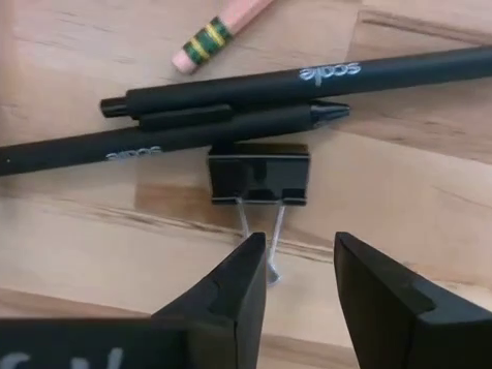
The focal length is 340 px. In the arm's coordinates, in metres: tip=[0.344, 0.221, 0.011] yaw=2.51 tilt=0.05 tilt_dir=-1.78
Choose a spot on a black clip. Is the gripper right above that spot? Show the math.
Black clip: at (257, 173)
Where the gripper would land: (302, 222)
Gap right in the picture: about -0.016 m
Gap up in the picture: about 0.022 m
Picture right, in the arm's axes = (cos(yaw), sin(yaw)) = (cos(2.51), sin(2.51)) = (-0.807, 0.590)
Picture up, in the arm's axes = (-sin(yaw), cos(yaw)) = (-0.590, -0.807)
Move = gap right * picture right + gap up * picture up = -0.016 * (-0.807, 0.590) + 0.022 * (-0.590, -0.807) = (0.000, -0.027) m
Goal = tip + move = (0.344, 0.221) + (0.000, -0.027) = (0.344, 0.194) m
Distance to move = sqrt(0.000^2 + (-0.027)^2) = 0.027 m
Lined up (within 0.02 m)? 0.027 >= 0.02, so no
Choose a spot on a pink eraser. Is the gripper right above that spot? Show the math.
Pink eraser: at (184, 62)
Where the gripper would land: (302, 222)
Gap right in the picture: about -0.040 m
Gap up in the picture: about 0.056 m
Picture right, in the arm's axes = (cos(yaw), sin(yaw)) = (cos(2.51), sin(2.51)) = (-0.807, 0.590)
Picture up, in the arm's axes = (-sin(yaw), cos(yaw)) = (-0.590, -0.807)
Move = gap right * picture right + gap up * picture up = -0.040 * (-0.807, 0.590) + 0.056 * (-0.590, -0.807) = (-0.001, -0.069) m
Goal = tip + move = (0.344, 0.221) + (-0.001, -0.069) = (0.343, 0.152) m
Distance to move = sqrt((-0.001)^2 + (-0.069)^2) = 0.069 m
Lined up (within 0.02 m)? 0.069 >= 0.02, so no
